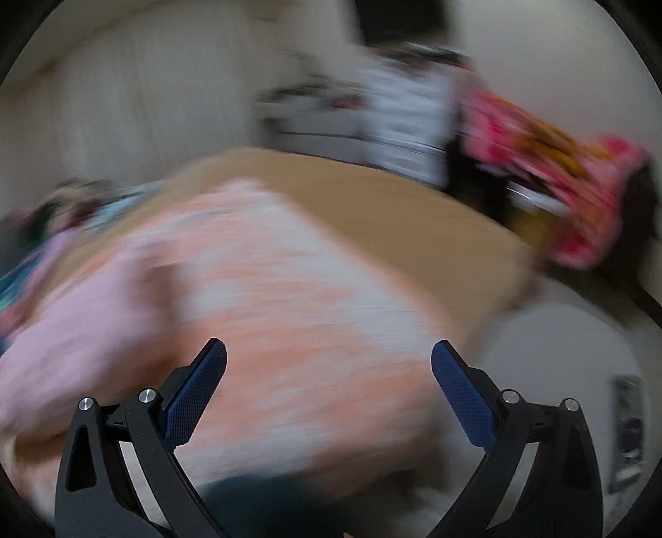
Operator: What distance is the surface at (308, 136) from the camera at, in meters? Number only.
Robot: 1.92
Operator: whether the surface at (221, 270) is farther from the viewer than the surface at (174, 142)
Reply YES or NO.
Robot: NO
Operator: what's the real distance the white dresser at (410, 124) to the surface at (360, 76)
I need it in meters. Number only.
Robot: 0.96
